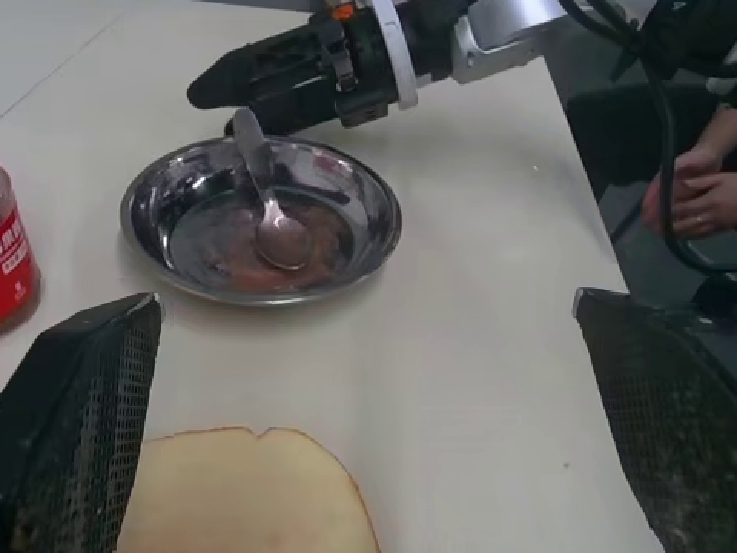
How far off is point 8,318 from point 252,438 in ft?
0.394

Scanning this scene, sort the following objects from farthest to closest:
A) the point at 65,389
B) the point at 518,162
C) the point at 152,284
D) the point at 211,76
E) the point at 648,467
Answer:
the point at 518,162 → the point at 211,76 → the point at 152,284 → the point at 648,467 → the point at 65,389

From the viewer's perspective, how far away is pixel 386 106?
0.333 metres

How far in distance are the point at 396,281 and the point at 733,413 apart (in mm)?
235

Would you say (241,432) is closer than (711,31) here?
Yes

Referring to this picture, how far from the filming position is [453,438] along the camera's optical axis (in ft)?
0.779

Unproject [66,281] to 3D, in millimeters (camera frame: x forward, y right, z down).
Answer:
(271, -141, 3)

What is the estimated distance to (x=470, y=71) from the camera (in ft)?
1.077

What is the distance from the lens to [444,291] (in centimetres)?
30.0

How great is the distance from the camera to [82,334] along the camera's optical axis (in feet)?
0.235

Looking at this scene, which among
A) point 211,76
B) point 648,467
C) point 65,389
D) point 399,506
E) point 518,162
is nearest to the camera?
point 65,389

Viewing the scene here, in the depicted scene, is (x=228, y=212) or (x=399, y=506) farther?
(x=228, y=212)

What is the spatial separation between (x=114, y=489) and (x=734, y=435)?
72mm

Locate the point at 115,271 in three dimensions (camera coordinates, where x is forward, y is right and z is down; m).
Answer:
(0.280, -0.121, -0.002)

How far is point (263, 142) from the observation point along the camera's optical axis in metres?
0.315

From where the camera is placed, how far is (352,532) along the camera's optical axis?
19.5 centimetres

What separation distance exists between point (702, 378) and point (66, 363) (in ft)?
0.238

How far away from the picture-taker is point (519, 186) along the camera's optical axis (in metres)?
0.382

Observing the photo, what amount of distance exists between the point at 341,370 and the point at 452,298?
0.073 meters

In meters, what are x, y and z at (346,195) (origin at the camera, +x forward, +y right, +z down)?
(0.324, -0.012, -0.043)

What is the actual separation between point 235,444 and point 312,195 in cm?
15.9

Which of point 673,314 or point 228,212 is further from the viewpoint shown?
point 228,212

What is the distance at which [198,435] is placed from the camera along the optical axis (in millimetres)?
211
